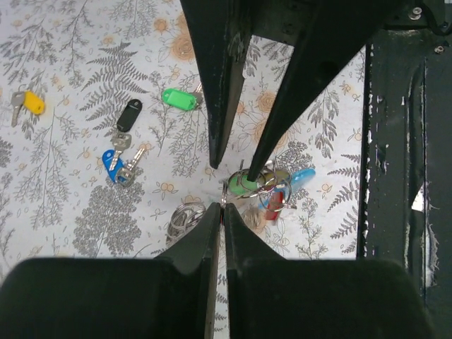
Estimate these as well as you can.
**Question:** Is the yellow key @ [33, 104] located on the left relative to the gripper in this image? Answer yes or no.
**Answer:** Yes.

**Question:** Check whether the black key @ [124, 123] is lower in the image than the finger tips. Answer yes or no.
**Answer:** No.

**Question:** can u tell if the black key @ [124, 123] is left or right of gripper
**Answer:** Left.

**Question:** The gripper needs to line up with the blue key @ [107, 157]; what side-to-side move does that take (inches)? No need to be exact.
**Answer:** Left 6 inches.

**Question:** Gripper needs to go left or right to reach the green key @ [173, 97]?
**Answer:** Left.

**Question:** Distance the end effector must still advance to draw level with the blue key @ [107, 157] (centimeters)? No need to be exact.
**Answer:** 16 centimeters.

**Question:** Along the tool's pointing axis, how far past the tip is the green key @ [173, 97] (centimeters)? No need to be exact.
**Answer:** 23 centimeters.

